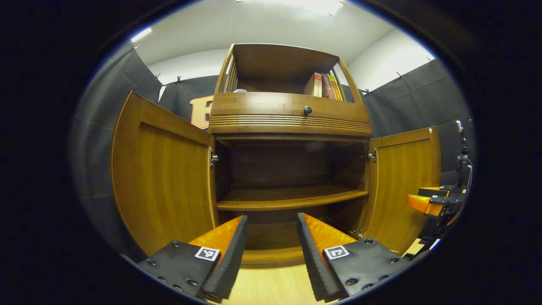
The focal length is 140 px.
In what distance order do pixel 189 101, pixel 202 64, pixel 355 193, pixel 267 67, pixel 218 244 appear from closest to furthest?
pixel 218 244, pixel 355 193, pixel 267 67, pixel 189 101, pixel 202 64

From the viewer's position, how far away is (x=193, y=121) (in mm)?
852

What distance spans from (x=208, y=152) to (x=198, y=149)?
52 millimetres

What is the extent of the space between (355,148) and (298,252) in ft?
1.864

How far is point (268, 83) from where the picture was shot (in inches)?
31.58

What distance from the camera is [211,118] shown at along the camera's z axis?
365 millimetres

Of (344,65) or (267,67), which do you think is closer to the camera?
(344,65)

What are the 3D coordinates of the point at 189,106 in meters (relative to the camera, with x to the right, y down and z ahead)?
(-0.629, -0.420, 0.860)

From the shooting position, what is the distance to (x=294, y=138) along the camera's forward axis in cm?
38.7

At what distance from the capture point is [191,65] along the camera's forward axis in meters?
0.974

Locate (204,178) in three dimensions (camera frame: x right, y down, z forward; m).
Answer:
(-0.166, 0.068, 0.307)

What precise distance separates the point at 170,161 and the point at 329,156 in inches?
29.83

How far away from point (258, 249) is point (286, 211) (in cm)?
33.1

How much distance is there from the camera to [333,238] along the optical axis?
80mm

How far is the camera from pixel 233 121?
369 mm

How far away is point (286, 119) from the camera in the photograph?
38.6cm

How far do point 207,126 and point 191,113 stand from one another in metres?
0.201

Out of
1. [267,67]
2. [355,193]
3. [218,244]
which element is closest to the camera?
[218,244]

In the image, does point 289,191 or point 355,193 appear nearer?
point 355,193

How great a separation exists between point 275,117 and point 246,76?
63.0cm

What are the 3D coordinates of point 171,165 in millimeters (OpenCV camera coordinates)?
(-162, 21, 178)

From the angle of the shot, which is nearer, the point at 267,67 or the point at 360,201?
the point at 360,201

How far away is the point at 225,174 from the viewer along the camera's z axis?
1.794ft
